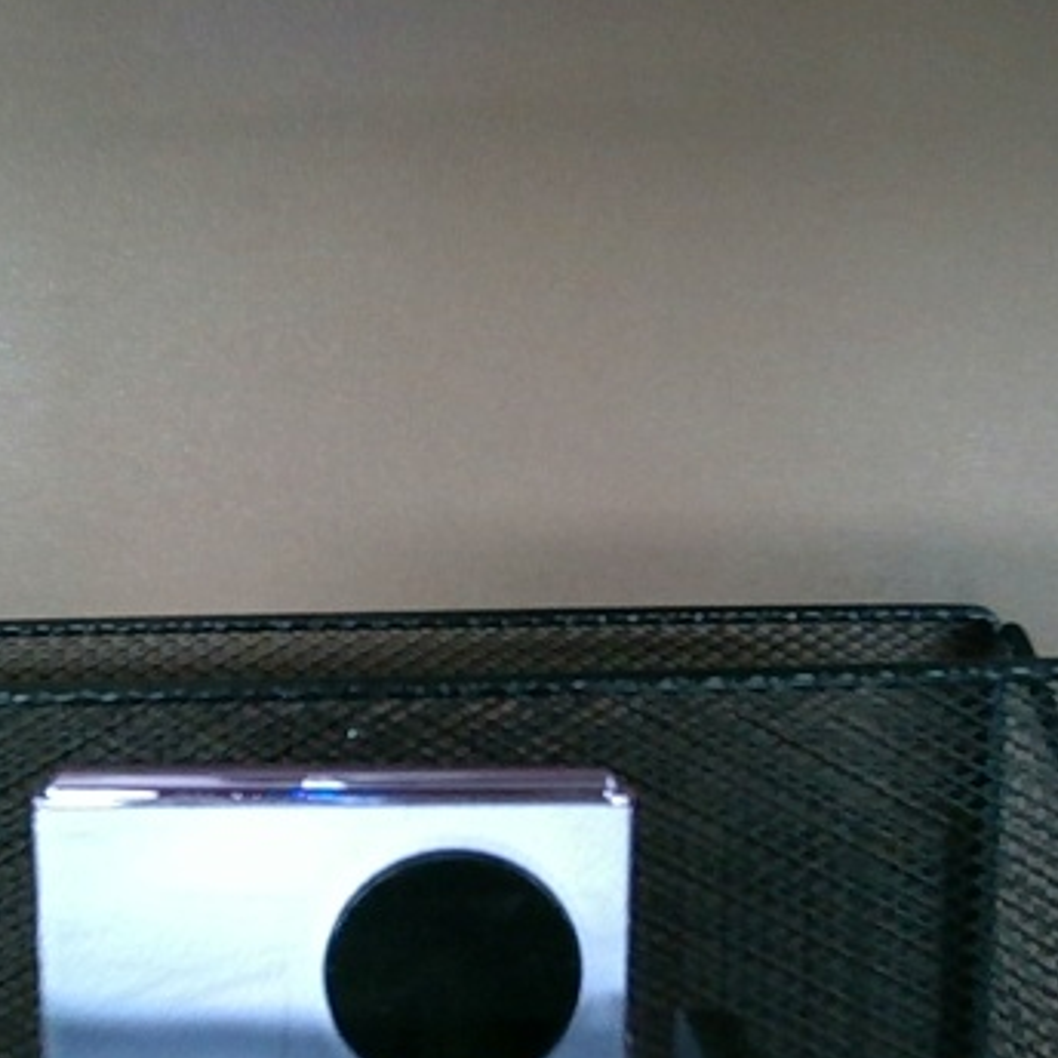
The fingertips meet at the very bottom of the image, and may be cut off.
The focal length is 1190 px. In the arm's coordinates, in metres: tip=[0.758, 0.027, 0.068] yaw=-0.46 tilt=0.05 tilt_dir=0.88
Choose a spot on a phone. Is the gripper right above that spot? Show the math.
Phone: pixel (330, 1050)
Spot straight below the gripper: (335, 1037)
Error right in the picture ≈ 0.000 m
Error up in the picture ≈ 0.006 m
Picture right, in the arm's axes = (cos(yaw), sin(yaw)) = (cos(-0.46), sin(-0.46)) = (0.896, -0.444)
Picture up, in the arm's axes = (-sin(yaw), cos(yaw)) = (0.444, 0.896)
Move = error right × picture right + error up × picture up = 0.000 × (0.896, -0.444) + 0.006 × (0.444, 0.896) = (0.003, 0.005) m
New position = tip + move = (0.758, 0.027) + (0.003, 0.005) = (0.761, 0.032) m
Distance to move = √(0.003² + 0.005²) = 0.006 m
Lined up (within 0.02 m)? 0.006 < 0.02, so yes
